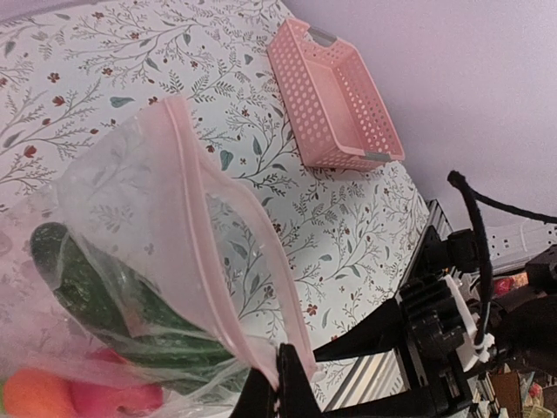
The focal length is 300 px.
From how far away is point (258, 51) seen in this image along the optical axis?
0.518 metres

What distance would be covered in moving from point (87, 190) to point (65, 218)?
0.134ft

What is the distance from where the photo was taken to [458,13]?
1.582 ft

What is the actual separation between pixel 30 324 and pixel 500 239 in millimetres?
725

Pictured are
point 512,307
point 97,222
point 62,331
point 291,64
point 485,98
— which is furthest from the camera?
point 485,98

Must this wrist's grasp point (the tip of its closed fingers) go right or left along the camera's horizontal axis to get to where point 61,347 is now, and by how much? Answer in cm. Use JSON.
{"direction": "left", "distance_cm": 21.2}

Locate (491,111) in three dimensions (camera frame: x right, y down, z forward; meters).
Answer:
(0.507, -0.219, 0.549)

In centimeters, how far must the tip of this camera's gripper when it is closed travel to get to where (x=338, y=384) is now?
35.4

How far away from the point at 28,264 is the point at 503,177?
3.026 feet

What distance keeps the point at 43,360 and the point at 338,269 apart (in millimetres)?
406

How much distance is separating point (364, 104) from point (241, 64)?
0.274m

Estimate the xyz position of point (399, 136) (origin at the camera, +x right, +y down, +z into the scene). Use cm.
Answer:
(32.9, -18.2, 72.7)

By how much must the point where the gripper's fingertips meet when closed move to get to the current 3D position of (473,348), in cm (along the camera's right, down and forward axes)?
(13.6, 4.7, 6.3)

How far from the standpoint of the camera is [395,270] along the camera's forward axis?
1.736 ft

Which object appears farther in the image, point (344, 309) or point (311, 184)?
point (311, 184)

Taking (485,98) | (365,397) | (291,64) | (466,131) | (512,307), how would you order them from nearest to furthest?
(512,307)
(365,397)
(291,64)
(485,98)
(466,131)

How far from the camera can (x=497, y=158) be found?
59.1 centimetres

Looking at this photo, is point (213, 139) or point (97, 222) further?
point (213, 139)

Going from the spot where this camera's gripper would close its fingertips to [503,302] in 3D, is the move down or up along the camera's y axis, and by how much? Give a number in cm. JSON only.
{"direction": "down", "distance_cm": 2.7}

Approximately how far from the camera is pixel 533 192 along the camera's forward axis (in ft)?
1.838

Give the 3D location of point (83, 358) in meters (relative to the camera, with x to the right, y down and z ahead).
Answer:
(-0.186, 0.148, 0.220)

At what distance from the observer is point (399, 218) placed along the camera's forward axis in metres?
0.598

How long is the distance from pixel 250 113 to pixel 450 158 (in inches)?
21.28

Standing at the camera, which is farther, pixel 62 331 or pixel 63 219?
pixel 63 219

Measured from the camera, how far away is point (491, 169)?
2.011 feet

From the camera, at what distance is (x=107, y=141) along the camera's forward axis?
0.985 feet

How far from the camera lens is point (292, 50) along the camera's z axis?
0.460 metres
